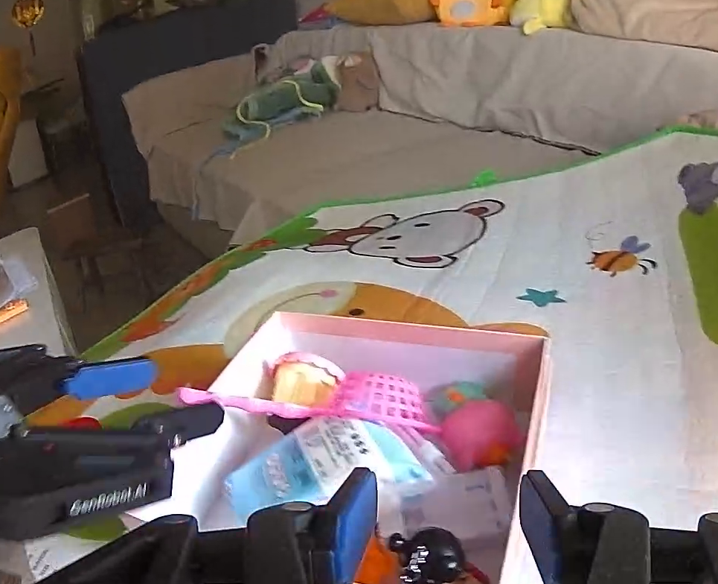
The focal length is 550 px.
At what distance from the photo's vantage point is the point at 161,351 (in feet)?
1.658

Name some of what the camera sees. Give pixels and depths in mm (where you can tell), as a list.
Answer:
- round pink toy (483, 432): 315 mm
- sofa (439, 93): 1486 mm
- pink cardboard box (524, 413)
- pink mesh basket (376, 398)
- yellow toy cupcake (297, 378): 363 mm

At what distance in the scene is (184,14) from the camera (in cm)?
209.2

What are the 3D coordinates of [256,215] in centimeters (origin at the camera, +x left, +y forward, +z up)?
(22.5, 118.8, 16.7)

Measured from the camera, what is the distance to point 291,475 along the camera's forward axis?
0.284 m

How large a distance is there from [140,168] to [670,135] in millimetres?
2012

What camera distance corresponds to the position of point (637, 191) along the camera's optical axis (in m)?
0.605

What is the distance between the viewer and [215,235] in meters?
1.490

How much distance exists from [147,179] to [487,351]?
208.4 cm

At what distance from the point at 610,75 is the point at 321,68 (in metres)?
0.939

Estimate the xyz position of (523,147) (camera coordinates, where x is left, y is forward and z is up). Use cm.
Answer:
(-35.7, 117.1, 32.9)

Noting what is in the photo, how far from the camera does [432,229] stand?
743mm

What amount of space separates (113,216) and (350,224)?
1670 mm

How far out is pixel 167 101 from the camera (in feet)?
6.626

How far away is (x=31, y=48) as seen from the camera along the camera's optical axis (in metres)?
3.629

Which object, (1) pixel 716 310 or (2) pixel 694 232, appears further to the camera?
(2) pixel 694 232

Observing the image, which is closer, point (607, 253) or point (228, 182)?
point (607, 253)

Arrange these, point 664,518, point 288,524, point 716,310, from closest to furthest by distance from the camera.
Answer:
point 288,524
point 664,518
point 716,310
